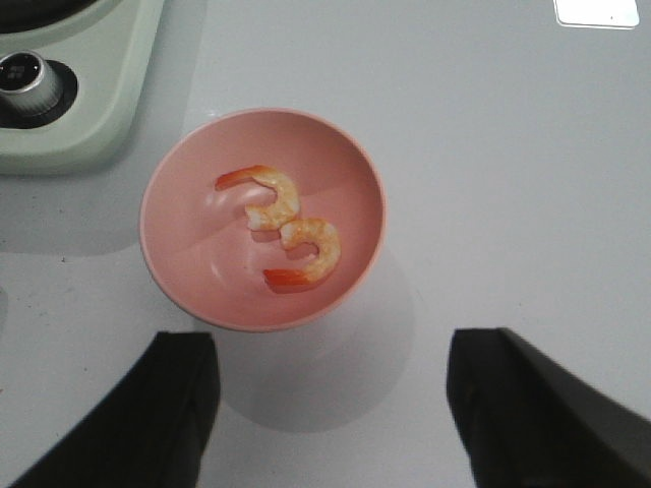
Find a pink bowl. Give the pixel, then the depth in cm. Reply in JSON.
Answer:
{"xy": [183, 235], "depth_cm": 30.1}

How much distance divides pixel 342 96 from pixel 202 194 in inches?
5.32

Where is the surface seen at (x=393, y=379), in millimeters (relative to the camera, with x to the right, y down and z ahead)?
(41, 87, 296)

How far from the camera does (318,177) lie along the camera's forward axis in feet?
1.06

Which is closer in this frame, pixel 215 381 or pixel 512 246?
pixel 215 381

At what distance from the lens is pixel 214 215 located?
12.63 inches

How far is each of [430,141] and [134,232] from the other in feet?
0.70

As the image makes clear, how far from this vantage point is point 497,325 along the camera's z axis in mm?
307

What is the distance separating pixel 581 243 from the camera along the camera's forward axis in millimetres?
328

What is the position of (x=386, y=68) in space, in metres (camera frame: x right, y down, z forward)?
(0.049, -0.126, 0.388)

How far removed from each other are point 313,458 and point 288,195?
0.519 ft

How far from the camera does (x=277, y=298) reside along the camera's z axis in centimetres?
30.3

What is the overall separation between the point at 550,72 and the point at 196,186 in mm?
279

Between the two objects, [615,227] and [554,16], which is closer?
[615,227]

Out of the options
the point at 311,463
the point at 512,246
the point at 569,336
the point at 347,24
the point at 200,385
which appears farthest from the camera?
the point at 347,24

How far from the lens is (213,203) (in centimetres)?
32.2

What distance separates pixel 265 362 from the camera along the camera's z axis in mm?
301

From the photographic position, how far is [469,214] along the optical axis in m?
0.34
